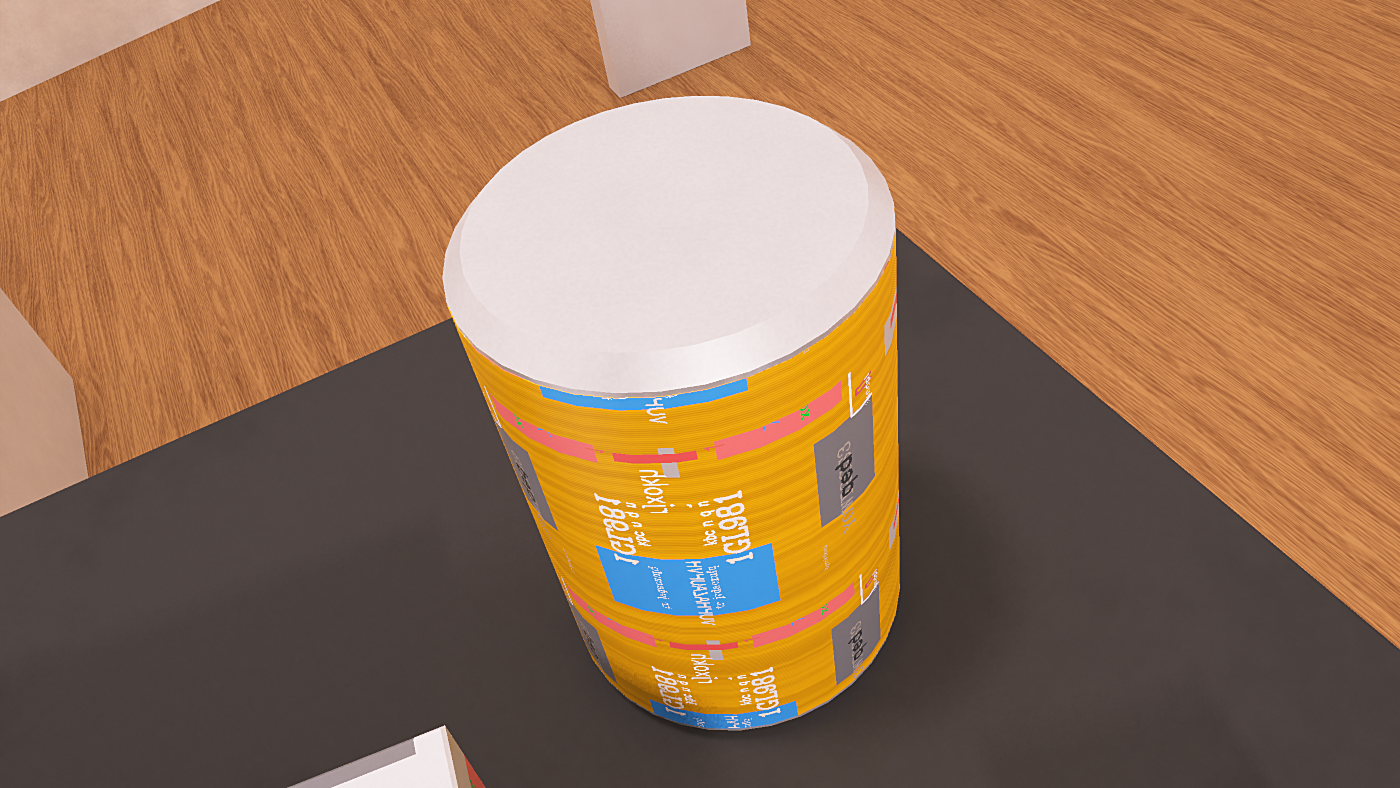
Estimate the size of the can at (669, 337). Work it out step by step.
Physical span: about 12.4 cm
Edges: (667, 98), (674, 721)
Span in pixels = sqrt((674 - 667)^2 + (721 - 98)^2) = 623 px
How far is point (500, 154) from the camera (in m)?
2.119
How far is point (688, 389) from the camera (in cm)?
15.2
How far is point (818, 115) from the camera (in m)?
2.060
